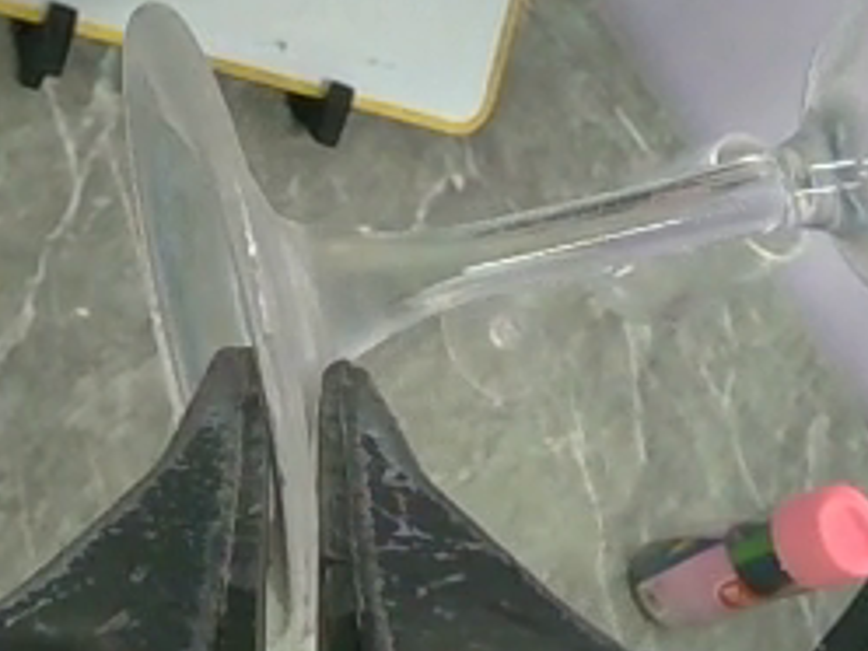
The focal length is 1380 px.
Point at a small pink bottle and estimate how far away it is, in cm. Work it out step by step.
Location: (827, 537)
Opposite edges: (751, 519), (772, 600)
Size in the image = √((772 − 751)² + (600 − 519)²) = 84 px
Real size ≈ 3.7 cm
Depth = focal length × real size ÷ size in the image = 1380 × 3.7 ÷ 84 = 60.8 cm
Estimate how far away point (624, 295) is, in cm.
77.2
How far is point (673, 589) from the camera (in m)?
0.667
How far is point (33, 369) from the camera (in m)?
0.558
